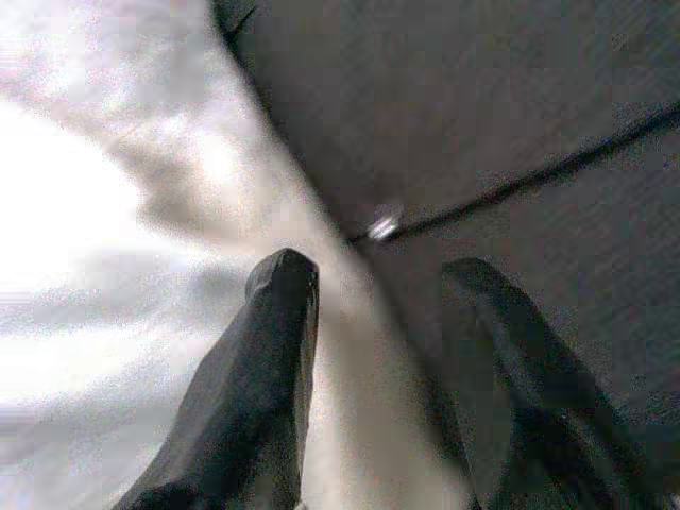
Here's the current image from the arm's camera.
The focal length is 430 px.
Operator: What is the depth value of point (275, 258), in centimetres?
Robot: 9.0 centimetres
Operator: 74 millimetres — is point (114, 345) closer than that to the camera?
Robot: No
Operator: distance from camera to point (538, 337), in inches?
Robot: 2.6 inches
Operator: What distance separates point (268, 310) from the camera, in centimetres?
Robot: 7.0 centimetres
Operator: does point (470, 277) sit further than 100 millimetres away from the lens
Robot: No
